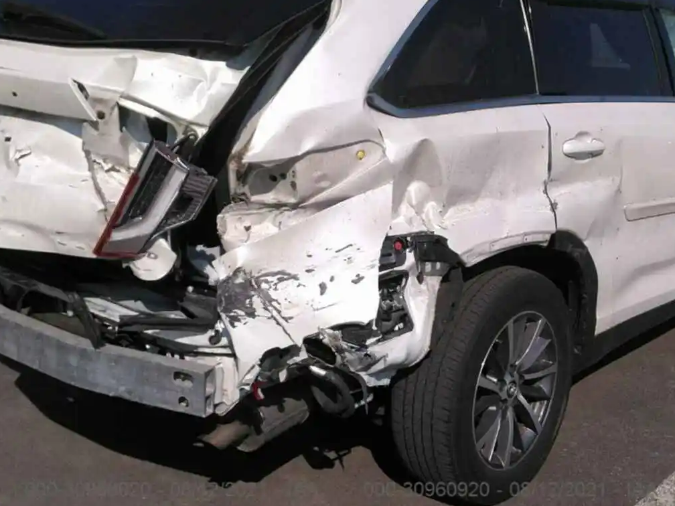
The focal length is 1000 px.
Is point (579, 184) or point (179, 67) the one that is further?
point (579, 184)

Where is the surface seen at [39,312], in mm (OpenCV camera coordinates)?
(-1044, 210, 3538)

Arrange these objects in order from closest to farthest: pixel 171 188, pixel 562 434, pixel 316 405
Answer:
pixel 171 188, pixel 316 405, pixel 562 434

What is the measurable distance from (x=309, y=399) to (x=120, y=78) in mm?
1148

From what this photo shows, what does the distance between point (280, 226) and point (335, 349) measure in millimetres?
400

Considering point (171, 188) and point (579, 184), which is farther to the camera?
point (579, 184)

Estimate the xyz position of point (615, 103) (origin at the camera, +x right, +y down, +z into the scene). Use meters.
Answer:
(1.13, -0.61, 4.07)

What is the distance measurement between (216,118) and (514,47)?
1.42 m

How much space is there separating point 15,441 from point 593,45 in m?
2.86

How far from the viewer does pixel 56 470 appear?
12.8 feet

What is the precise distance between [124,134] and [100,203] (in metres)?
0.21

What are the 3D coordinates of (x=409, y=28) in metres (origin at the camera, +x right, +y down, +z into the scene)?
(0.23, -0.72, 3.23)

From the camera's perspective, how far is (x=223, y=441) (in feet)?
10.2

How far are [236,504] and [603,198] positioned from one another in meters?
1.82

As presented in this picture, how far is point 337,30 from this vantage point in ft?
9.84

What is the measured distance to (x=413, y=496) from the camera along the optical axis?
3.74 m

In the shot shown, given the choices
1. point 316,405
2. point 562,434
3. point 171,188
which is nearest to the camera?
point 171,188

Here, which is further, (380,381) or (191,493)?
(191,493)

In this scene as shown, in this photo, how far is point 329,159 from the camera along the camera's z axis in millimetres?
2868

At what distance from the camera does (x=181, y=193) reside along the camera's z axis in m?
2.75

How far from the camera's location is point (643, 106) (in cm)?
421

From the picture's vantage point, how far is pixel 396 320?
305cm

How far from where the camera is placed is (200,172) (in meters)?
2.77
